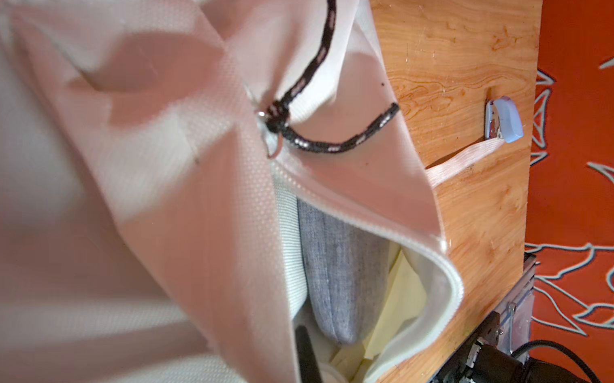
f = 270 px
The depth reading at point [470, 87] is 37.5 cm.
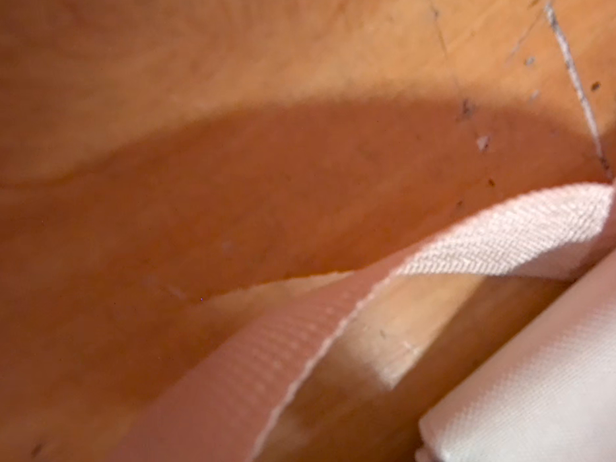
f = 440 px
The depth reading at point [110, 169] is 7.6 cm.
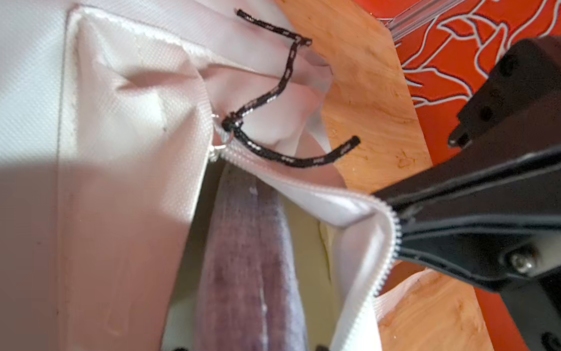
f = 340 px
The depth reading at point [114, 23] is 12.1 cm.
